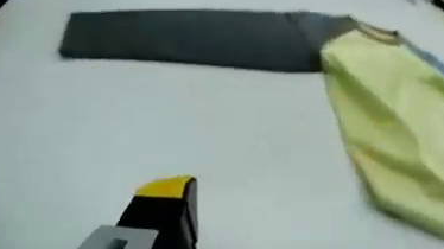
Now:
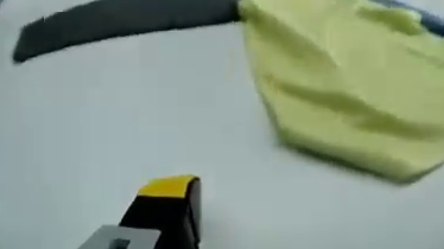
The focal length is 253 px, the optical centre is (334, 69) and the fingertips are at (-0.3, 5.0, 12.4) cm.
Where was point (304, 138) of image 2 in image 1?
[392, 204]
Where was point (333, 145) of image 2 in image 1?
[410, 210]
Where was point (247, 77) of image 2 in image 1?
[335, 139]
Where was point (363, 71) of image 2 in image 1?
[429, 142]
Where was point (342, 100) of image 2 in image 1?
[418, 171]
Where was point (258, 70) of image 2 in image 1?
[346, 133]
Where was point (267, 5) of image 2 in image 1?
[348, 61]
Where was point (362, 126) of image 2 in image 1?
[432, 195]
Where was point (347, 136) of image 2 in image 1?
[421, 204]
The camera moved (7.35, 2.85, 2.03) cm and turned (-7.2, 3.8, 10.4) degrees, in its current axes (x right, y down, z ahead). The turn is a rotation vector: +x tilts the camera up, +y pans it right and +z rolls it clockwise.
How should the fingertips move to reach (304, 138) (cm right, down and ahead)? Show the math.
Match in image 1: (392, 204)
Lens distortion: too large to triangulate
Depth by eye: about 17.9 cm
Right of the camera = (x - centre x) * depth / focal length = (304 - 334) * 17.9 / 253 = -2.1 cm
Down from the camera = (y - centre y) * depth / focal length = (138 - 69) * 17.9 / 253 = 4.9 cm
Offset = (right, down, depth) - fingertips = (-2.1, 4.9, 17.9) - (-0.3, 5.0, 12.4) = (-1.8, -0.1, 5.5) cm
Between the fingers? no
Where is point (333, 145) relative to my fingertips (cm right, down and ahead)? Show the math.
Match in image 1: (410, 210)
Lens distortion: too large to triangulate
Depth by eye: about 18.0 cm
Right of the camera: about -0.1 cm
Down from the camera: about 5.6 cm
Offset = (right, down, depth) - fingertips = (-0.1, 5.6, 18.0) - (-0.3, 5.0, 12.4) = (0.2, 0.6, 5.6) cm
Between the fingers? no
